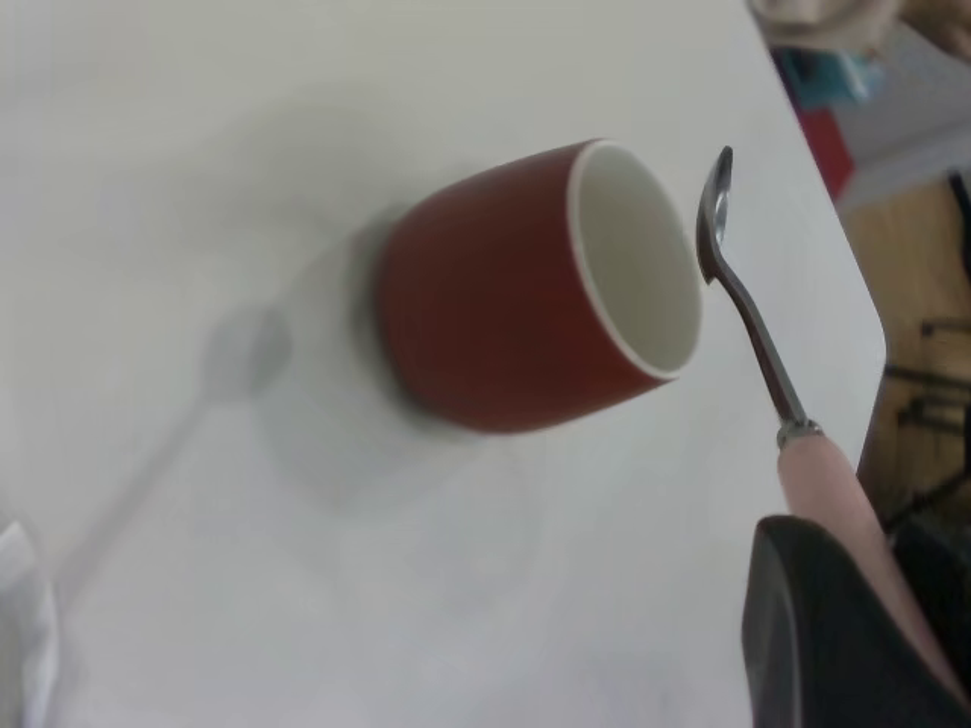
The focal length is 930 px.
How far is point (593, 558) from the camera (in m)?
0.395
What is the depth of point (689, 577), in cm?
45.5
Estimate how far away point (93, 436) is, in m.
0.238
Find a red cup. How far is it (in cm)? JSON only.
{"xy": [540, 281], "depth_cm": 26.9}
